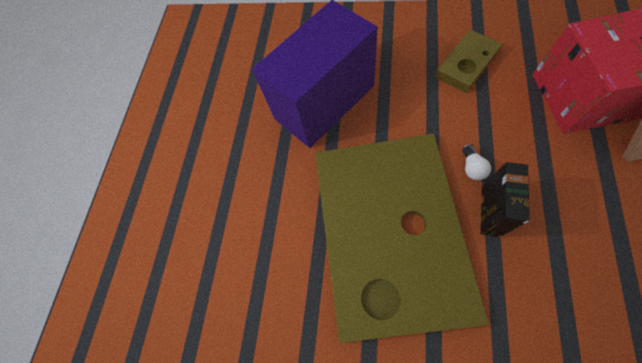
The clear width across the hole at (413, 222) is 0.025 meters.
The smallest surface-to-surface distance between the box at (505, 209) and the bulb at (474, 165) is 0.005 meters.
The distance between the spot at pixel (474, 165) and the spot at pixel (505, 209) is 0.070 meters.
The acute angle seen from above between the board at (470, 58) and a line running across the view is 51 deg.
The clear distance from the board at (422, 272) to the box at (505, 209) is 0.019 meters.
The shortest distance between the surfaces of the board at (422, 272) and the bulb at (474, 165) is 0.020 meters.
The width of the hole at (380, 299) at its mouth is 0.036 meters.
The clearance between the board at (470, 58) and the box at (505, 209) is 0.117 meters.
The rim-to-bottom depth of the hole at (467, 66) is 0.010 meters.
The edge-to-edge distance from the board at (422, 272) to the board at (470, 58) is 0.072 meters.
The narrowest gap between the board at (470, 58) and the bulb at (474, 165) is 0.074 meters.
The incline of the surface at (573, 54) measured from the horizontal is 90 deg.
